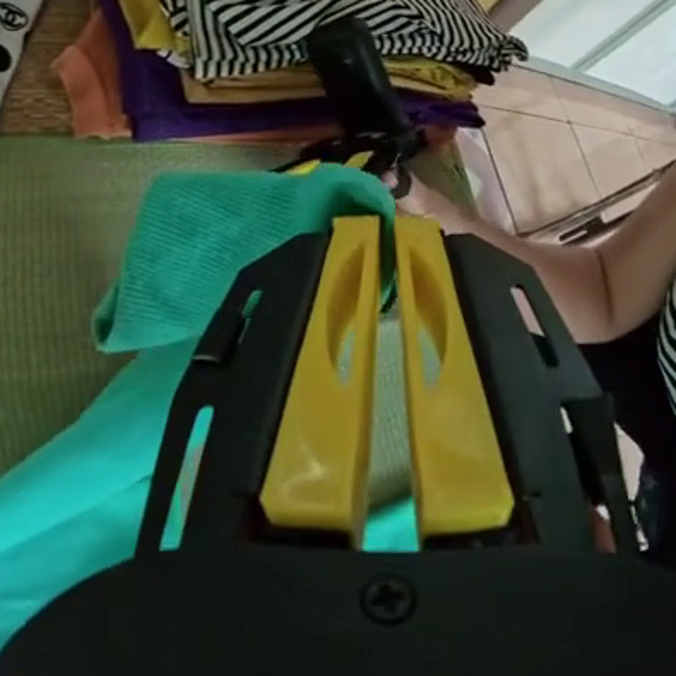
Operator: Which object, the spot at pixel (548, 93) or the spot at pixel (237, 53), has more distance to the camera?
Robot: The spot at pixel (548, 93) is the farther one.
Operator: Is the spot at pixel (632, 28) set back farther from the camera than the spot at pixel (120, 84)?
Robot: yep
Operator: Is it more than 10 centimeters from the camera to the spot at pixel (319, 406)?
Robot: nope
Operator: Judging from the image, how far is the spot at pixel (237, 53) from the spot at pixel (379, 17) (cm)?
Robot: roughly 15.2 centimeters
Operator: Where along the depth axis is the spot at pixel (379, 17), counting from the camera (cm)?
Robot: It's roughly 40.5 centimeters from the lens.
